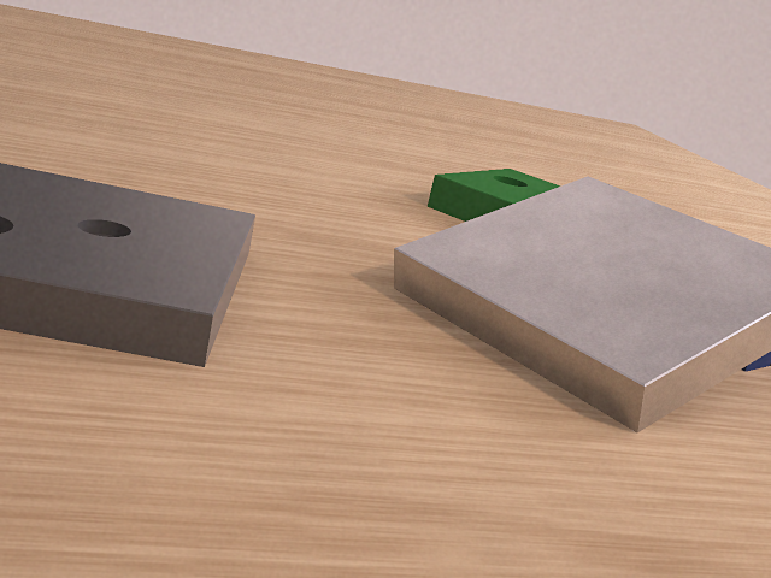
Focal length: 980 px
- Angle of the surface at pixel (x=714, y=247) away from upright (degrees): 74°
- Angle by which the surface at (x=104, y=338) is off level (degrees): 90°
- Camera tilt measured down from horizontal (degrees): 19°
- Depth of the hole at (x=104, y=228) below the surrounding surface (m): 0.005 m
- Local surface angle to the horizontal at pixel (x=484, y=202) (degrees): 90°
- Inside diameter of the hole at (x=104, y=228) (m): 0.017 m
